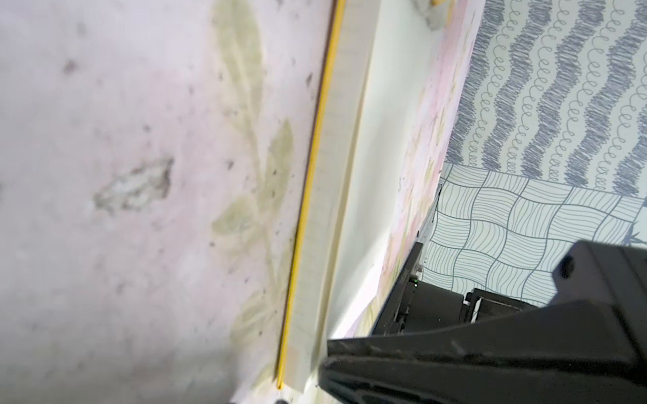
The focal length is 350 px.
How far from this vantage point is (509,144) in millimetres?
646

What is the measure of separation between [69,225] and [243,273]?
1.91 inches

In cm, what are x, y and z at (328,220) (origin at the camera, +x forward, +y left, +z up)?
(10.8, -0.1, -0.5)

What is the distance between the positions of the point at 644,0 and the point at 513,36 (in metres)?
0.134

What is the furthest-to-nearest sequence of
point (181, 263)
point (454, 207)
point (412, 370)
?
point (454, 207) → point (412, 370) → point (181, 263)

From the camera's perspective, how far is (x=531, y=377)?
3.92 inches

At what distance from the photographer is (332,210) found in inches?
4.22

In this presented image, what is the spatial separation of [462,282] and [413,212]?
0.436 m

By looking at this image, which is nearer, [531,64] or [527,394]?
[527,394]

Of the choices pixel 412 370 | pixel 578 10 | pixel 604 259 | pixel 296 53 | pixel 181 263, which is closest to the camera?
pixel 181 263

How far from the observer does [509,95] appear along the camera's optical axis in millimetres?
628

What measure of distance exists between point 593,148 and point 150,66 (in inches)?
27.52

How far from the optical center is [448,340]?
0.111m

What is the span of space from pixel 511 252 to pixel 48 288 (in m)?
0.754

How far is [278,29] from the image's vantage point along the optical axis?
7.5 cm

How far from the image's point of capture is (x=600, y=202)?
0.625 meters

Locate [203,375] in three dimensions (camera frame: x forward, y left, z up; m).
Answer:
(0.077, 0.029, -0.039)

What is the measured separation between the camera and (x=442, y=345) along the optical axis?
0.360 ft

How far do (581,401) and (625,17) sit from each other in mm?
623

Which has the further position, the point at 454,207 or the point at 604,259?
the point at 454,207

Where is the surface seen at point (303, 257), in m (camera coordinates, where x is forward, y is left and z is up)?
(0.111, 0.007, -0.017)

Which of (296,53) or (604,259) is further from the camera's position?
(604,259)

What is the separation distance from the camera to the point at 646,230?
0.615 metres
